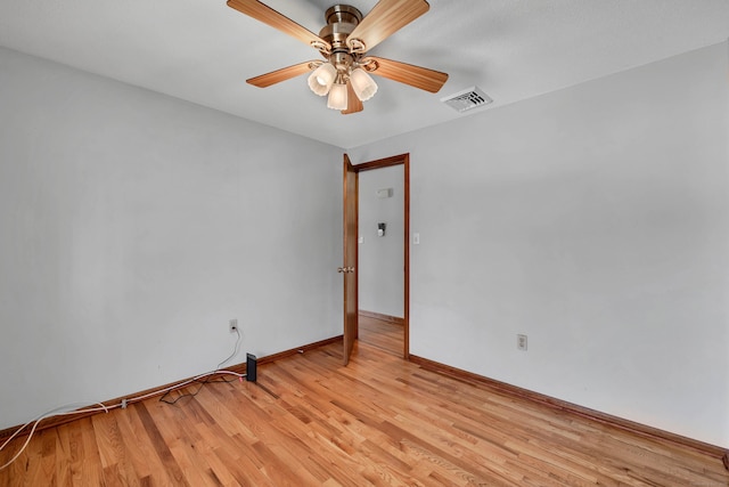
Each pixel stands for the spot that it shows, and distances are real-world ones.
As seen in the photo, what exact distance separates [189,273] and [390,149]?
2.33 m

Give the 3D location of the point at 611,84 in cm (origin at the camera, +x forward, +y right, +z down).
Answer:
(207, 169, -108)

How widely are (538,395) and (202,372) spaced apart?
2766 millimetres

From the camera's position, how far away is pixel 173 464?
1655mm

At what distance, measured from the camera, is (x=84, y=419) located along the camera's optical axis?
6.77 feet

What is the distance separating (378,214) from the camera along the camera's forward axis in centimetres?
478

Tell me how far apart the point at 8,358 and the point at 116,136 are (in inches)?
62.1

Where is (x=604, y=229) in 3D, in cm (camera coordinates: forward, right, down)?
(210, 166, -9)

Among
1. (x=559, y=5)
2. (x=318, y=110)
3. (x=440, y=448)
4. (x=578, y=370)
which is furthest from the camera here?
(x=318, y=110)

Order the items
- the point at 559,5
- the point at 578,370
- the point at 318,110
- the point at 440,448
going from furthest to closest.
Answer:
1. the point at 318,110
2. the point at 578,370
3. the point at 440,448
4. the point at 559,5

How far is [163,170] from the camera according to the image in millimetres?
2438

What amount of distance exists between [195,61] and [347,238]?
1.86 m

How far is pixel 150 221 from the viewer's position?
7.79ft

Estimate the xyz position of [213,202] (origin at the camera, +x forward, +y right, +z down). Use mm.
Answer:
(2703, -1348, -366)

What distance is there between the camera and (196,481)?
1537 mm

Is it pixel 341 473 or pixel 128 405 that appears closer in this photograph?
pixel 341 473

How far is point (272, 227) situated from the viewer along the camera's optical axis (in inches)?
123

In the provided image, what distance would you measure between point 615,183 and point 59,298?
3807 mm

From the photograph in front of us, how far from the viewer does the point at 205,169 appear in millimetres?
2660

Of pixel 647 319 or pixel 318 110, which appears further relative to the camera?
pixel 318 110

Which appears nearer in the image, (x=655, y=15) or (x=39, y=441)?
(x=655, y=15)

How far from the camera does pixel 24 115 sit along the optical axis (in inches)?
74.8

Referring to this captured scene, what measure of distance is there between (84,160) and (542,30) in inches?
118
